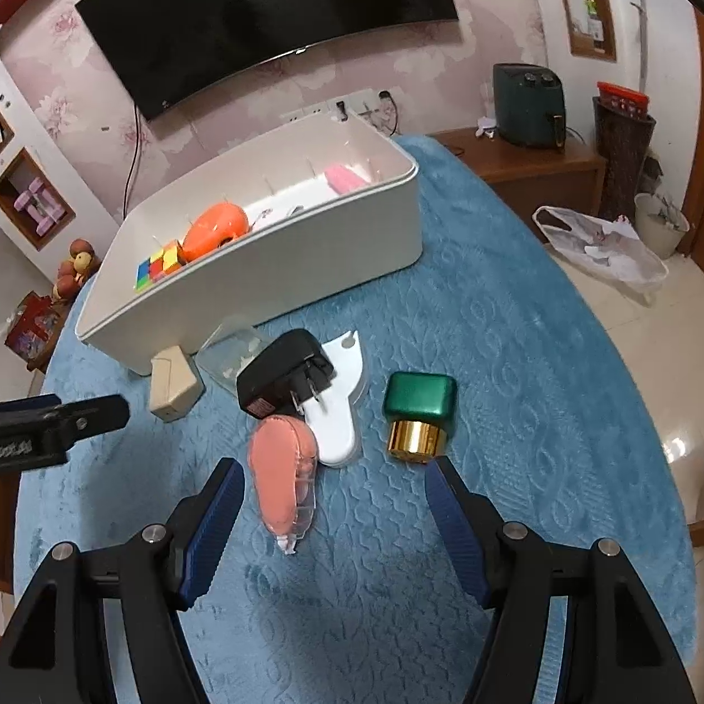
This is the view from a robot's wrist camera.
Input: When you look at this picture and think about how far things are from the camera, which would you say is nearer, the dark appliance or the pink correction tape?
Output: the pink correction tape
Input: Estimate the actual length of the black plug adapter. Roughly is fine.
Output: 6 cm
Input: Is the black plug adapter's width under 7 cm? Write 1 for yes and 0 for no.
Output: 1
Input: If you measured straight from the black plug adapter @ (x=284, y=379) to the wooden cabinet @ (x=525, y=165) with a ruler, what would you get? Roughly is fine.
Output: 106 cm
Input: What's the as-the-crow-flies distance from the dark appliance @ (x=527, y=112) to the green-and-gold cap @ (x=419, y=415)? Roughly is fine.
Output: 115 cm
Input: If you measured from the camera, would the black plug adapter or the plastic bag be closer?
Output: the black plug adapter
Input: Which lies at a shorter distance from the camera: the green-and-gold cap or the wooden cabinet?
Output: the green-and-gold cap
